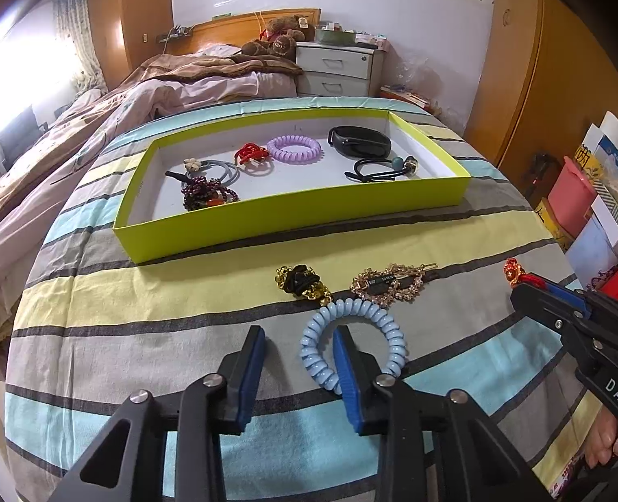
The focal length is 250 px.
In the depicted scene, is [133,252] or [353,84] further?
[353,84]

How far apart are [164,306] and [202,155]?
177 mm

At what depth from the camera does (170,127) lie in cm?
30.9

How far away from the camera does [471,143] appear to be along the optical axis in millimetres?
1091

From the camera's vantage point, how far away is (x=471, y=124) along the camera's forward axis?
3.762 ft

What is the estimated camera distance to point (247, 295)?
139 mm

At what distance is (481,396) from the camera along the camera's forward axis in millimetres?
98

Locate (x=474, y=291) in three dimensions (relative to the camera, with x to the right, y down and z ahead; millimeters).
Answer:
(116, 26, 145)

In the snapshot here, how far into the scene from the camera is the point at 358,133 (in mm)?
257

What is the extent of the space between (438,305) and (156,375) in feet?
0.555

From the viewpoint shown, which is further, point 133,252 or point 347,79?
point 347,79

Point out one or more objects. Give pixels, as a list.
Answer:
- blue coil tie (355, 306)

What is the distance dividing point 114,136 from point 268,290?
2.138 ft

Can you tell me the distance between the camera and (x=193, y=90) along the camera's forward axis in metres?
0.719

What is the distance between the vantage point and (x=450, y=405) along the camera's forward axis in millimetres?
59

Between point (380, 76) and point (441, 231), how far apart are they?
4.976 ft

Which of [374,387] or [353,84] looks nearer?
[374,387]

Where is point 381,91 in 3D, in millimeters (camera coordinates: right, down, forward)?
(432, -942, 1209)
